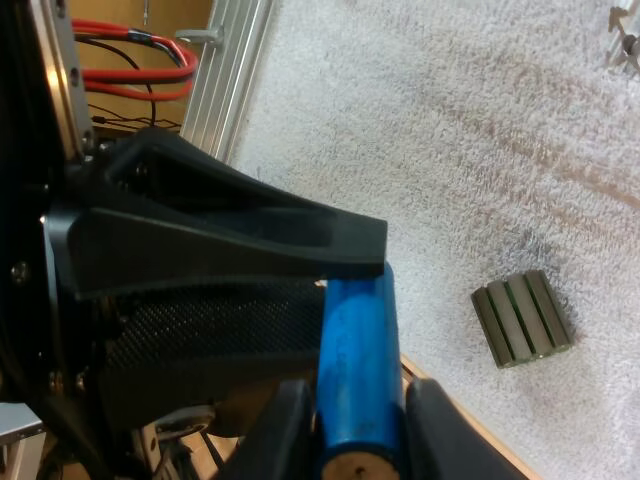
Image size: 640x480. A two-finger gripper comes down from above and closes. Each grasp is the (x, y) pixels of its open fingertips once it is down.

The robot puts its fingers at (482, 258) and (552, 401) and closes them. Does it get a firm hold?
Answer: Yes

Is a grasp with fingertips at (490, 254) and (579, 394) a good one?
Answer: Yes

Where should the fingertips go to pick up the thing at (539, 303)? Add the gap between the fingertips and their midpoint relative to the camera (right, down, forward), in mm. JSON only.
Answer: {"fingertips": [[473, 286], [610, 356]], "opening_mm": 83, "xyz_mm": [109, 36, 321]}

